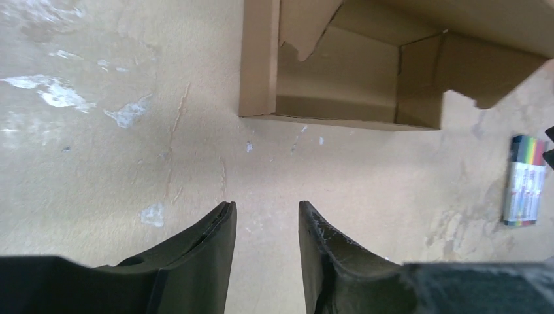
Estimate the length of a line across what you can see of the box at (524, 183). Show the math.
Physical span: about 14.2 cm
Edges: (520, 225), (530, 138)
Span in the image = sqrt((530 - 520)^2 + (225 - 138)^2) = 88 px
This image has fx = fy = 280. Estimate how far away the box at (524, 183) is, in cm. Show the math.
Depth = focal length * physical span / span in the image = 280 * 14.2 / 88 = 45.2 cm
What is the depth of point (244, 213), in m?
0.23
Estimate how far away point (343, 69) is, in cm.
26.3
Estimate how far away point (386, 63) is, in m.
0.29
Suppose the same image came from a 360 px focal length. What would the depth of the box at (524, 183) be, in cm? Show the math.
Depth = focal length * physical span / span in the image = 360 * 14.2 / 88 = 58.1 cm
